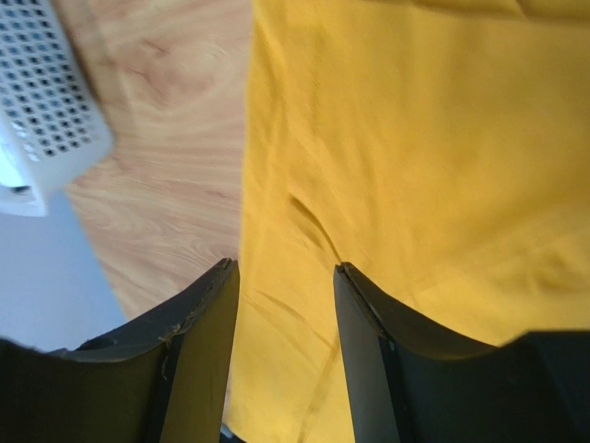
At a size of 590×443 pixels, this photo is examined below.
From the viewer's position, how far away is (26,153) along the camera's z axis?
35.8 centimetres

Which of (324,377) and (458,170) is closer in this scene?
(458,170)

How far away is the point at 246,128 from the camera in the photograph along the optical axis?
0.287m

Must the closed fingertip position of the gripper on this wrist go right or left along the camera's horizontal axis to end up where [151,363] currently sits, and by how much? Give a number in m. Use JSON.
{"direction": "left", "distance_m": 0.018}

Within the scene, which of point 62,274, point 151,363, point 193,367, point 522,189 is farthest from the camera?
point 62,274

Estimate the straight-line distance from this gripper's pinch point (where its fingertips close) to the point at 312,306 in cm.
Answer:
19.0

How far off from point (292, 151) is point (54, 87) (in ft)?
0.925

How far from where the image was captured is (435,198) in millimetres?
210

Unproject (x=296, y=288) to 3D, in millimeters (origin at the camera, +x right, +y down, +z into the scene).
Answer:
(1, 56, 336)

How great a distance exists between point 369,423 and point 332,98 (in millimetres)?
179

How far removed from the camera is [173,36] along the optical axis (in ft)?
0.970

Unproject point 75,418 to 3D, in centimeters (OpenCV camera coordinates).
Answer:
(-2.6, 2.3, 4.6)

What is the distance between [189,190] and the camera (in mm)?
385

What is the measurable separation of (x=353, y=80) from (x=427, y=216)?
8.4 centimetres

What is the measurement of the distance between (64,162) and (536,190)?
404mm

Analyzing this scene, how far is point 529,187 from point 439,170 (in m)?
0.041

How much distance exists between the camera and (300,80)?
0.234 meters

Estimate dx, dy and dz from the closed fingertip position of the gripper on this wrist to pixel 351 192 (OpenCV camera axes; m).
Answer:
(0.039, -0.034, 0.098)

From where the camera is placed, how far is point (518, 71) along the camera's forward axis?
159 millimetres

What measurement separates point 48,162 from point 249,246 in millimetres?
215

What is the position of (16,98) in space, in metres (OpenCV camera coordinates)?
(-0.257, -0.113, 0.356)

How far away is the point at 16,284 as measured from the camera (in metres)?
0.709

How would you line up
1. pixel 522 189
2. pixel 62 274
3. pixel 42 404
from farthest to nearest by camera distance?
pixel 62 274
pixel 522 189
pixel 42 404

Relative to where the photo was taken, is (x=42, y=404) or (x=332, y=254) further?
(x=332, y=254)

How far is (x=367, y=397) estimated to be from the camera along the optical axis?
0.289 ft

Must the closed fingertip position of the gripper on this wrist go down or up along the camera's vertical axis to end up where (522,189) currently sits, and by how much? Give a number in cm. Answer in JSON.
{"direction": "up", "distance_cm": 3.1}
